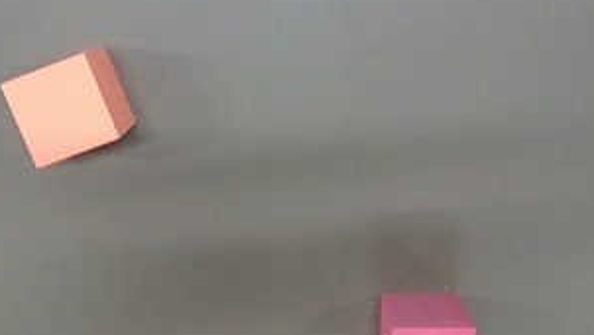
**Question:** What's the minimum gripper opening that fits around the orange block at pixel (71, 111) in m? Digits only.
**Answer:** 0.073

